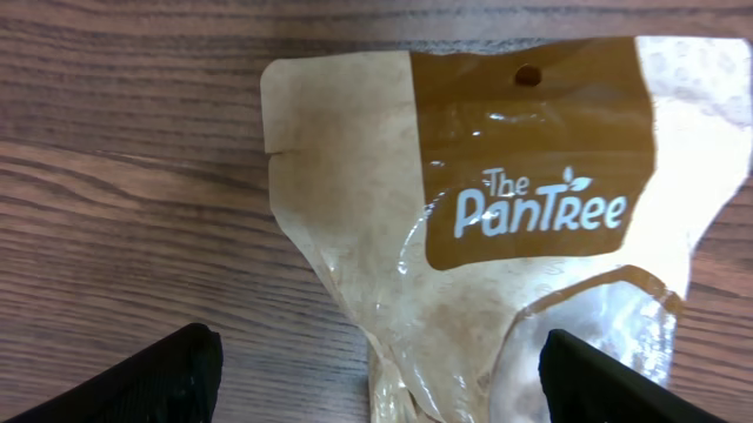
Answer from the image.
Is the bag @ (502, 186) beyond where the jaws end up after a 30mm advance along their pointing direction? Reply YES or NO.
NO
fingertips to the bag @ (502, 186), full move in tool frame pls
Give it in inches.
You'd move 1.3in to the right, 1.4in up and 0.7in forward.
